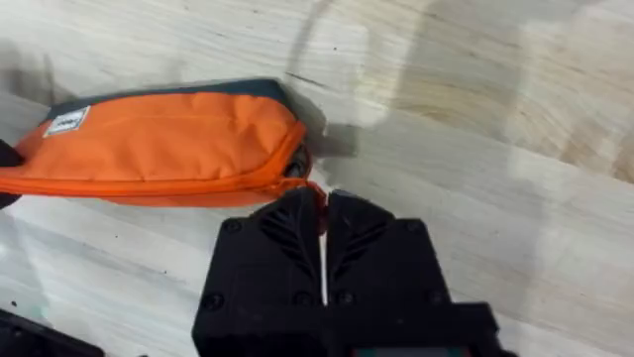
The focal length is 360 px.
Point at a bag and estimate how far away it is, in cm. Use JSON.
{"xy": [169, 139], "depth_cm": 21.9}
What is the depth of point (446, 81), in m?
0.242
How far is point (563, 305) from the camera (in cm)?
28.8
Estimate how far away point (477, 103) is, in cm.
24.3
